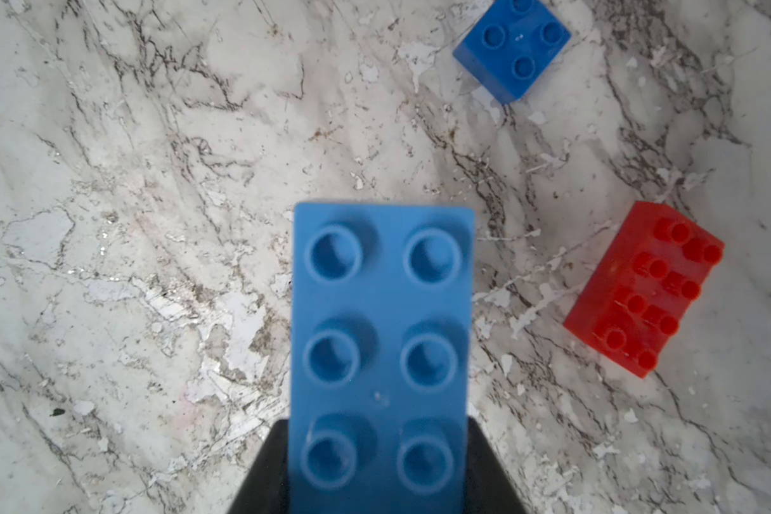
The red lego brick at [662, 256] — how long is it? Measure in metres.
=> 0.061 m
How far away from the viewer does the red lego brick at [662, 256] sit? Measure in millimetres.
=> 177 mm
